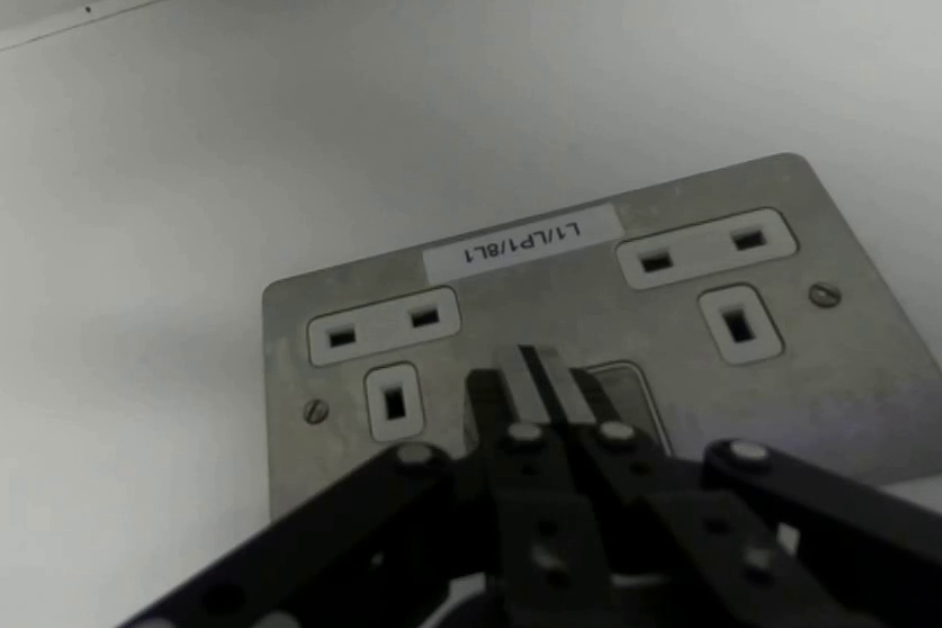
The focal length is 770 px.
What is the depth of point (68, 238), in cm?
24.8
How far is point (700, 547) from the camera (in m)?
0.092
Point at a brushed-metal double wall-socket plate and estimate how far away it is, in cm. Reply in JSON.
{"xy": [850, 400], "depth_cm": 15.9}
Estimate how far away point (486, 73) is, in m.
0.242
